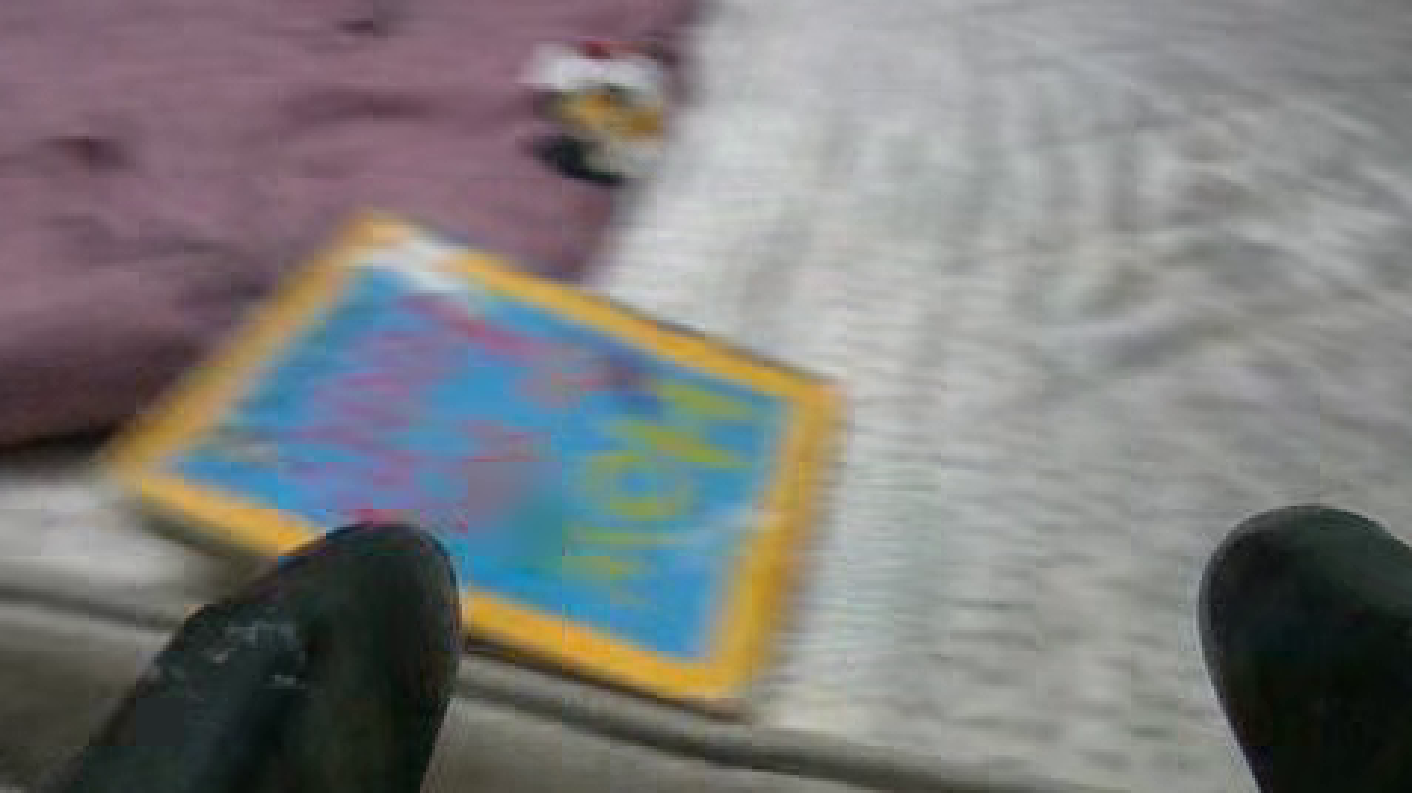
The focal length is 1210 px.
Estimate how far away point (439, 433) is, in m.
0.384
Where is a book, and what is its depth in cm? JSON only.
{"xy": [611, 466], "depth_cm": 39.5}
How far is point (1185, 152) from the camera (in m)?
0.693
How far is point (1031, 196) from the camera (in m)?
0.624
